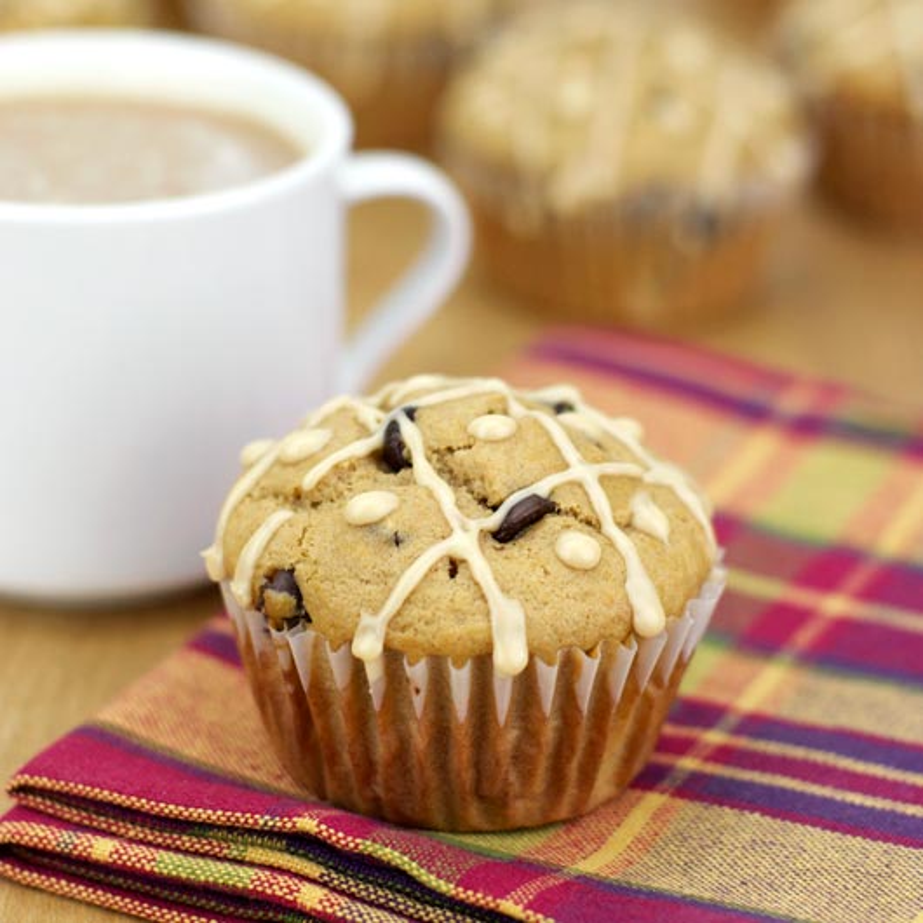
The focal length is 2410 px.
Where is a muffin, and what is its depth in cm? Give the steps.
Position in the image: (464, 599)
Opposite edges: (209, 572), (704, 620)
Size in pixels = sqrt((704 - 209)**2 + (620 - 572)**2) = 497 px
Real size ~ 7.2 cm
Distance from the camera = focal length * real size / size in pixels = 2410 * 7.2 / 497 = 34.9 cm
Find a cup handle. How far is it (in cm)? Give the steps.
Position in the image: (425, 267)
Opposite edges: (359, 389), (420, 159)
Size in pixels = sqrt((420 - 359)**2 + (389 - 159)**2) = 238 px
Real size ~ 4.4 cm
Distance from the camera = focal length * real size / size in pixels = 2410 * 4.4 / 238 = 44.6 cm
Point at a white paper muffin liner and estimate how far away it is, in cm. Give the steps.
Position in the image: (465, 723)
Opposite edges: (267, 727), (664, 716)
Size in pixels = sqrt((664 - 267)**2 + (727 - 716)**2) = 397 px
Real size ~ 5.7 cm
Distance from the camera = focal length * real size / size in pixels = 2410 * 5.7 / 397 = 34.6 cm
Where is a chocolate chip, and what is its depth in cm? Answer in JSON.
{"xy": [523, 516], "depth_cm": 34.5}
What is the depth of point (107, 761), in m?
0.36
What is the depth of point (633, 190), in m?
0.50
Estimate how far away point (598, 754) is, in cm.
35.1
